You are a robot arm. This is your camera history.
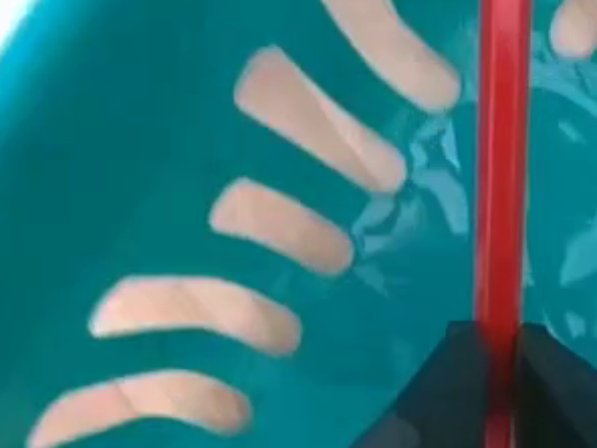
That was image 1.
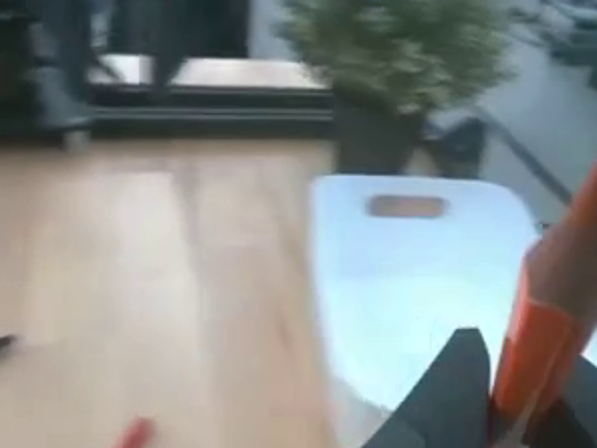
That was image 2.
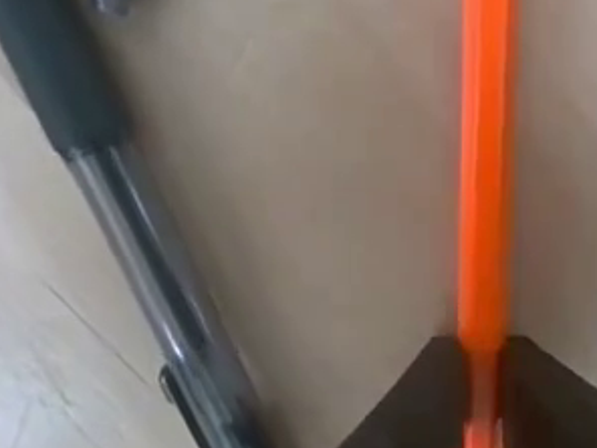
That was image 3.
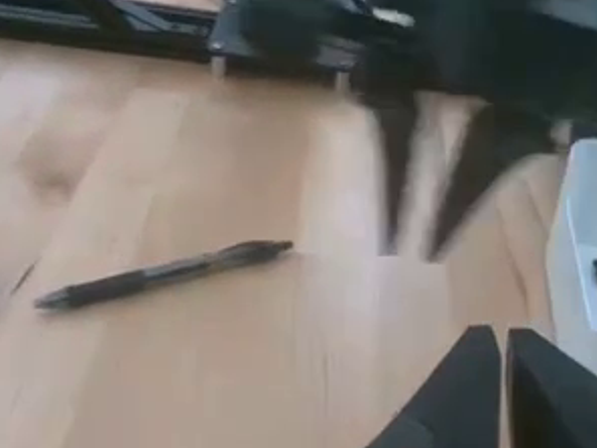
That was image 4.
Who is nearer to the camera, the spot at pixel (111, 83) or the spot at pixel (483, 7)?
The spot at pixel (483, 7).

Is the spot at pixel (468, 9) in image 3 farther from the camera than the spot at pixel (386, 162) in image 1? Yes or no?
No.

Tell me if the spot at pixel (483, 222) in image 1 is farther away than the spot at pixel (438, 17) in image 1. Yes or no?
No.

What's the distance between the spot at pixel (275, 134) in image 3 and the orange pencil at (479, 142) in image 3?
0.029 m.

